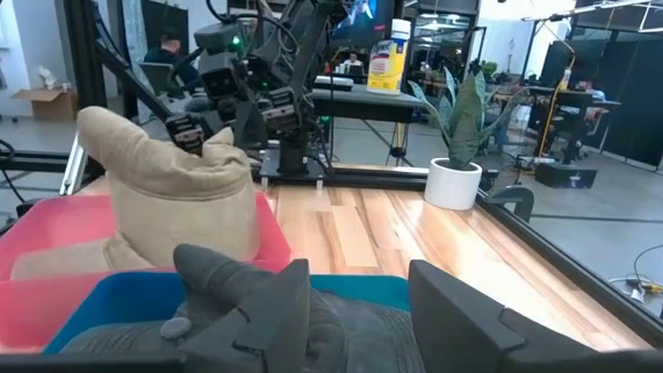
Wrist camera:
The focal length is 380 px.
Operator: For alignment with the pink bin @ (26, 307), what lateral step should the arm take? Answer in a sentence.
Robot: With respect to the gripper tips, the lateral displacement of the pink bin @ (26, 307) is 10.1 inches to the left.
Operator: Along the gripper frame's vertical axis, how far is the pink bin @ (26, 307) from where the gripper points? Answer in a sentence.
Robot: On the wrist cam picture, the pink bin @ (26, 307) is away from where the fingers aim, vertically, by 4.9 inches down.
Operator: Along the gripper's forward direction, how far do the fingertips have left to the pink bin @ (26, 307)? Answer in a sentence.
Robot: Along the gripper's pointing direction, the pink bin @ (26, 307) lies ahead of the fingertips by 6.4 inches.
